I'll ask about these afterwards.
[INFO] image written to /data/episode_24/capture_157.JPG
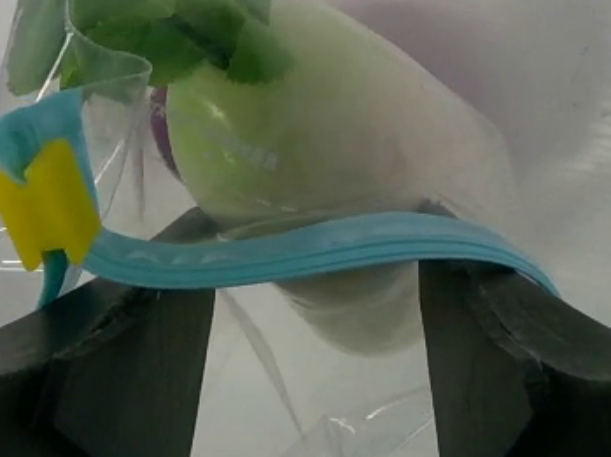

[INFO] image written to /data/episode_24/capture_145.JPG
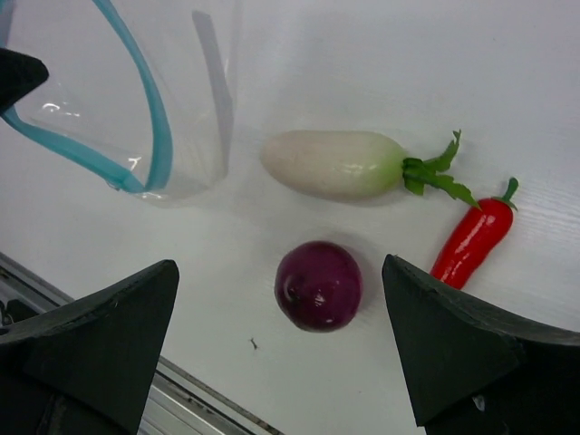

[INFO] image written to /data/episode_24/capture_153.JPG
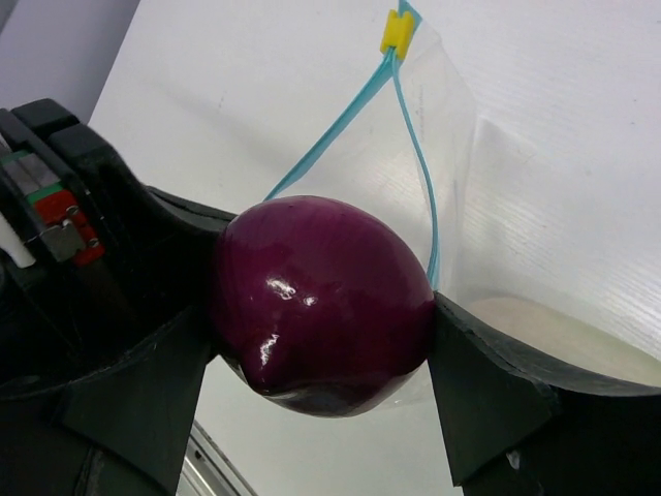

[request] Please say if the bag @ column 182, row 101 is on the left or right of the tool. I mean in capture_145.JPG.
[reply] Left, as far as I can tell.
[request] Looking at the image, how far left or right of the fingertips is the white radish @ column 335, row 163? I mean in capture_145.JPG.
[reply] 0.040 m right, roughly.
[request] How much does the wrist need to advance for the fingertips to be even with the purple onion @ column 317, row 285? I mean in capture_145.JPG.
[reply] 0.058 m or so.
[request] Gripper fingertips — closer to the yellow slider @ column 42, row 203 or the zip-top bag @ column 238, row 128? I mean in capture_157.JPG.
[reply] The zip-top bag sits closer.
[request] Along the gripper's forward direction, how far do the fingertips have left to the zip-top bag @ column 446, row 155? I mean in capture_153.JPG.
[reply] Close to 0.177 m.
